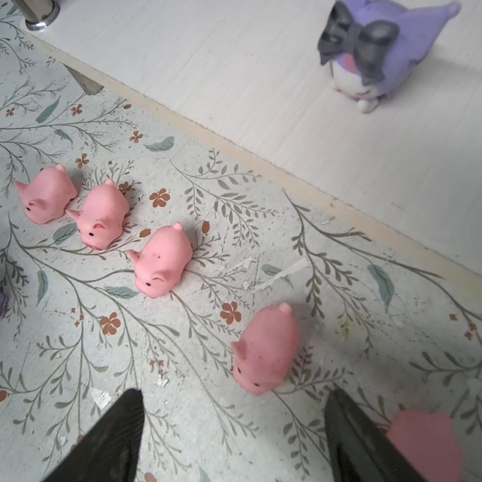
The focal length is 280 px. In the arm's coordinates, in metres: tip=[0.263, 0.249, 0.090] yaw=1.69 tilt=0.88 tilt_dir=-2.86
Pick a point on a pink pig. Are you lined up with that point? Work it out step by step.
Pink pig: at (267, 346)
Where the gripper would land, going straight down: (254, 391)
Error right in the picture ≈ 0.008 m
Error up in the picture ≈ 0.020 m
Picture right, in the arm's axes = (cos(yaw), sin(yaw)) = (cos(1.69), sin(1.69)) = (-0.119, 0.993)
Picture up, in the arm's axes = (-sin(yaw), cos(yaw)) = (-0.993, -0.119)
Move = error right × picture right + error up × picture up = 0.008 × (-0.119, 0.993) + 0.020 × (-0.993, -0.119) = (-0.021, 0.006) m
Target = tip + move = (0.263, 0.249) + (-0.021, 0.006) = (0.242, 0.255) m
Distance to move = √((-0.021)² + 0.006²) = 0.022 m
Lined up (within 0.02 m)? 0.022 ≥ 0.02, so no
